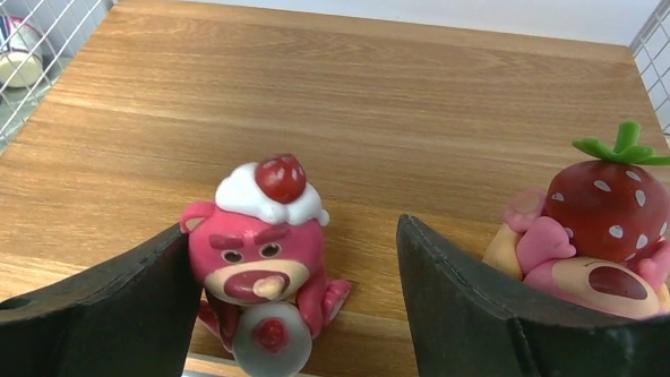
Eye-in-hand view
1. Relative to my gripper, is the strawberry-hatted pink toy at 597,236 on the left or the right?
right
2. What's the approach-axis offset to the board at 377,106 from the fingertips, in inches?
about 3.0 inches
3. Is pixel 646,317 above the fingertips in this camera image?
no
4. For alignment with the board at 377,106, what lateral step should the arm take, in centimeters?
3.3 centimeters right
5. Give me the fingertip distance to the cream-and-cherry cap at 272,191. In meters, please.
about 0.033 meters
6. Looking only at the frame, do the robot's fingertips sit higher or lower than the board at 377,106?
lower
